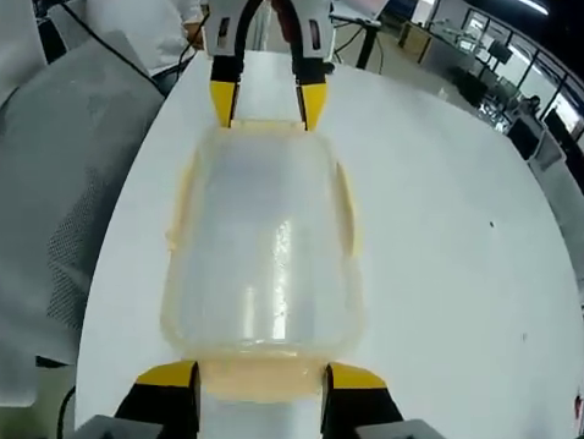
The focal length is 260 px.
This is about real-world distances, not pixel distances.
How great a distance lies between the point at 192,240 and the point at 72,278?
152 mm

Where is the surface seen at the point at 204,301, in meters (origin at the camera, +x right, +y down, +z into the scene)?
(-0.060, 0.057, 0.166)

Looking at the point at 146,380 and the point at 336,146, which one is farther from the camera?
the point at 336,146

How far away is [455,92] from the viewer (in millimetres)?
3332

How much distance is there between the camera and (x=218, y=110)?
0.640 feet

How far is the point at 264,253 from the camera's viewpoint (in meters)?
0.190

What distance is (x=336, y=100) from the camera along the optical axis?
1.521 ft

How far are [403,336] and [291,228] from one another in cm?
16.9

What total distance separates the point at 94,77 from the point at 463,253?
0.587 m

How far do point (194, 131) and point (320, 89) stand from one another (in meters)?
0.221

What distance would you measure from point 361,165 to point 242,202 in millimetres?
221

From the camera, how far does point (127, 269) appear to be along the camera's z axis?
211 millimetres

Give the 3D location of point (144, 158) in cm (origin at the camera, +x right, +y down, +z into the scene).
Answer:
(-19.1, -8.4, 29.3)

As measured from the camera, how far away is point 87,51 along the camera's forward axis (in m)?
0.220

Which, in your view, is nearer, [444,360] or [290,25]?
[290,25]

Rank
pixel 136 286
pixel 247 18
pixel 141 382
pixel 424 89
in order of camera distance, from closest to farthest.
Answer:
pixel 141 382 < pixel 247 18 < pixel 136 286 < pixel 424 89

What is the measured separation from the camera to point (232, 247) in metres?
0.188

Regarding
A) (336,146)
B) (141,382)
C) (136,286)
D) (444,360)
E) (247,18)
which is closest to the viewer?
(141,382)

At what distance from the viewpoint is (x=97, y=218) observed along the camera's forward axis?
239 mm

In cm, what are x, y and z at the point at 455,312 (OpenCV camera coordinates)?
(21.0, 11.0, 26.2)

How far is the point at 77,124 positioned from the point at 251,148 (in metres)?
0.230

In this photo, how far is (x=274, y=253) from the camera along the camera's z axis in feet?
0.628

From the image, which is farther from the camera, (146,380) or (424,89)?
(424,89)
